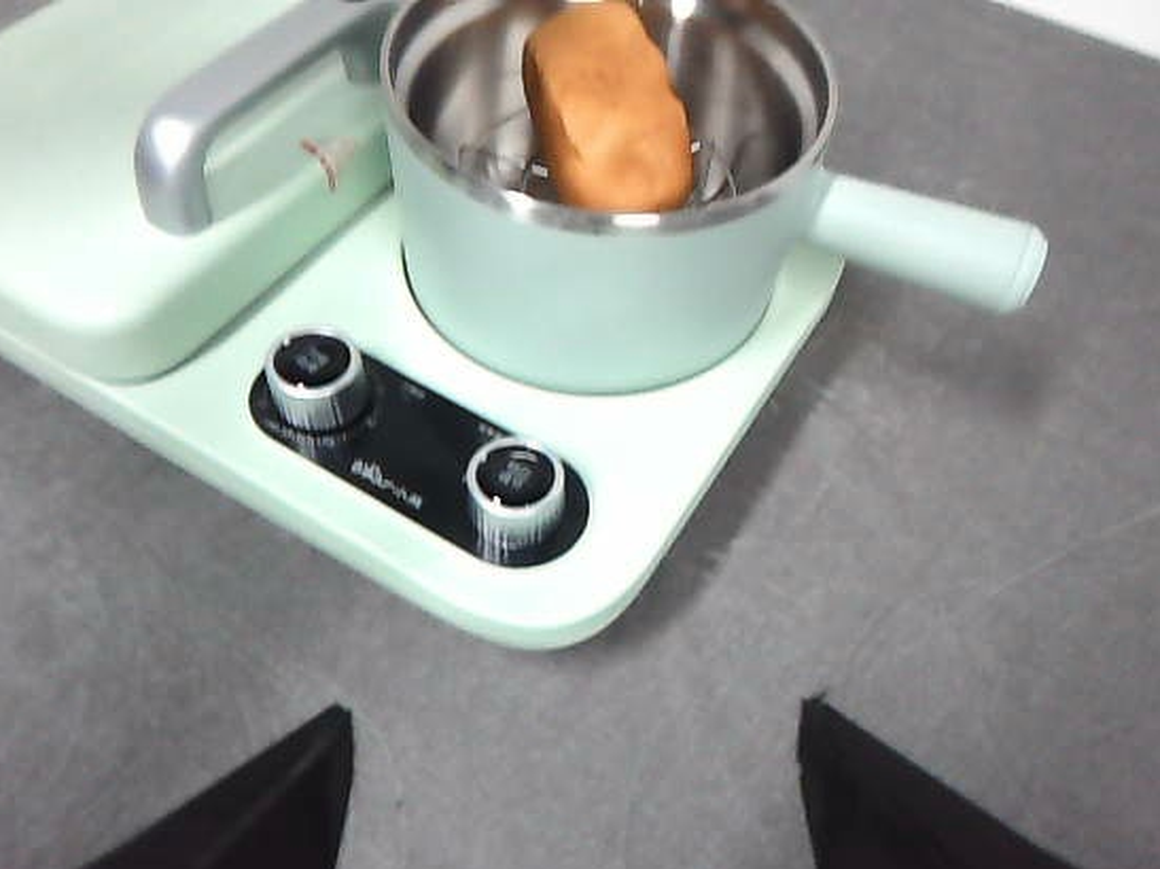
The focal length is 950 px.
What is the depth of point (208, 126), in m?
0.326
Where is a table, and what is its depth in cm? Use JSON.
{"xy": [980, 528], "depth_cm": 40.5}
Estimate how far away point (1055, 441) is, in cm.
43.2
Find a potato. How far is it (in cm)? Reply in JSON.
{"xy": [607, 104], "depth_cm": 32.6}
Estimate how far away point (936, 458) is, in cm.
42.3
